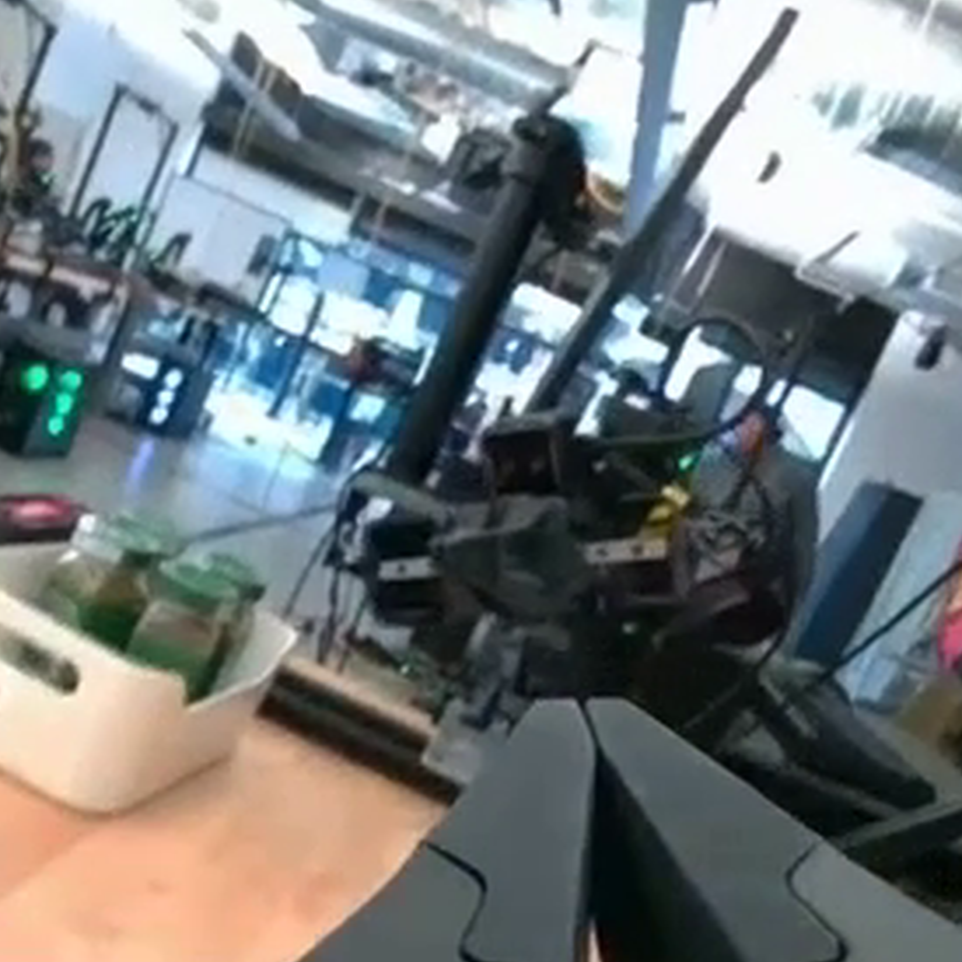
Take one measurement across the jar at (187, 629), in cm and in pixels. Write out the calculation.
Actual size: about 4.4 cm
Opposite edges: (143, 614), (222, 641)
Size in the image = sqrt((222 - 143)^2 + (641 - 614)^2) = 83 px
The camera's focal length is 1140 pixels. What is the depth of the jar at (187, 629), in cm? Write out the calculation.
Distance = focal length * actual size / size in the image = 1140 * 4.4 / 83 = 60.4 cm
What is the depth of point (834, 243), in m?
5.04
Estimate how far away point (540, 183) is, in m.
1.23
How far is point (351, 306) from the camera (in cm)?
513.2
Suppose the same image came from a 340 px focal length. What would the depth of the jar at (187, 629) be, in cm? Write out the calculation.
Distance = focal length * actual size / size in the image = 340 * 4.4 / 83 = 18.0 cm
